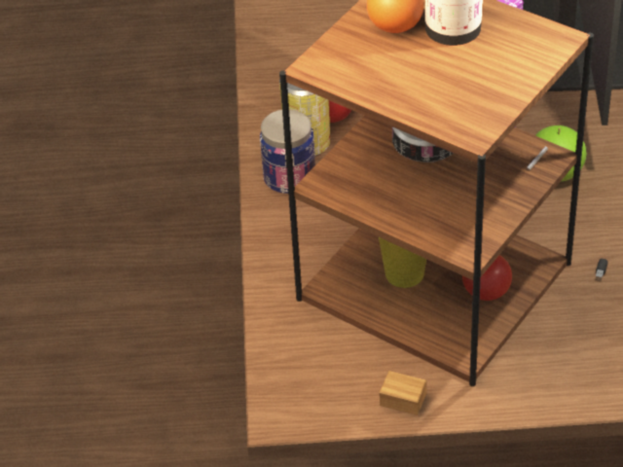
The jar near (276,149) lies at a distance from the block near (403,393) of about 0.4 metres.
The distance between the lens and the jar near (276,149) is 2.2 metres.
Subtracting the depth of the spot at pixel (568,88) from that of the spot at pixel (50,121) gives 1.0 metres.
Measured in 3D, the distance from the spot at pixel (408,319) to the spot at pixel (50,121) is 1.5 metres.
